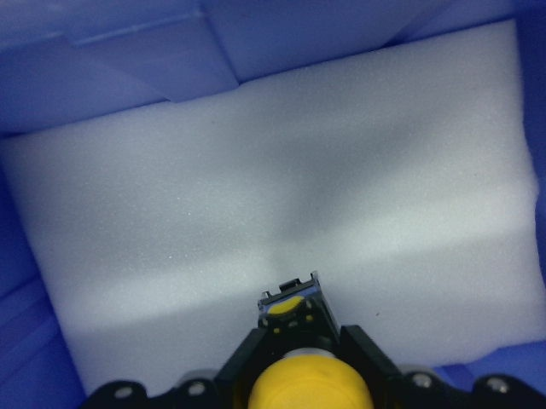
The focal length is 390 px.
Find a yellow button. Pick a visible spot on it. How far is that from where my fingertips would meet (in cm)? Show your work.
Where the fingertips would meet: at (304, 350), depth ≈ 16.0 cm
Yellow button: at (304, 381), depth ≈ 11.2 cm
Ahead = object depth - fingertip depth = 11.2 - 16.0 = -4.8 cm
Right of the fingertips ≈ -0.3 cm
Down from the fingertips ≈ -0.9 cm
Distance = sqrt(ahead^2 + right^2 + down^2) = sqrt((-4.8)^2 + (-0.3)^2 + (-0.9)^2) = 4.9 cm
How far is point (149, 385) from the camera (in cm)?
21.9
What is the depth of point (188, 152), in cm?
20.3
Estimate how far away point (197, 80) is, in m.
0.16
